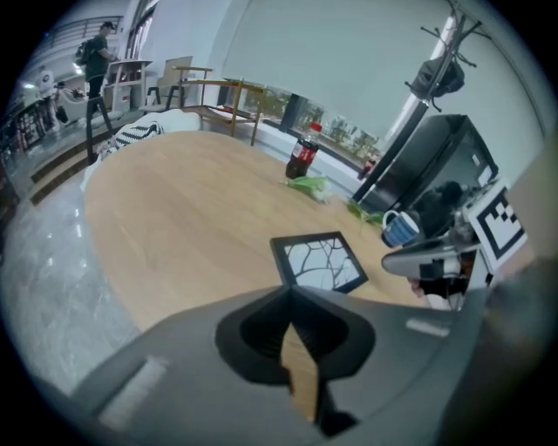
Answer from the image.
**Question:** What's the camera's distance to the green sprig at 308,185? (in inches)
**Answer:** around 12 in

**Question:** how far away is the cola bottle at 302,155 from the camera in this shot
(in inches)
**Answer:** around 12 in

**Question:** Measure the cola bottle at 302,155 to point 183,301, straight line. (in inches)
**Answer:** around 14 in

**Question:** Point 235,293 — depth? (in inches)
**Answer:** around 5 in

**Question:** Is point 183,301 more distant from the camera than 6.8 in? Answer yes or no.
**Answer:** no

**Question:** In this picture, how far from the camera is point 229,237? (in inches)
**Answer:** around 7 in

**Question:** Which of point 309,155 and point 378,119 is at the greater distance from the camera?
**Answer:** point 378,119

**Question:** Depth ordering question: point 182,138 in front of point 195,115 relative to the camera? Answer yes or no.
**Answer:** yes

